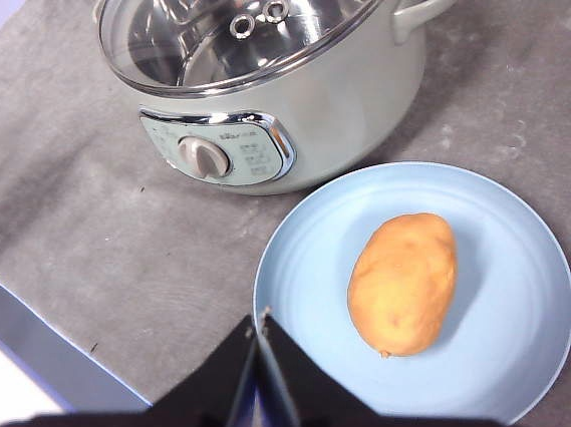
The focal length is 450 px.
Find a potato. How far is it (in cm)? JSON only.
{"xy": [404, 273], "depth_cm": 26.7}
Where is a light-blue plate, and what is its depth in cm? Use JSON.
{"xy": [496, 358], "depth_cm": 28.2}
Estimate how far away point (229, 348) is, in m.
0.11
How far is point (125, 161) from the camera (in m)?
0.48
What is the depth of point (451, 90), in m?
0.39
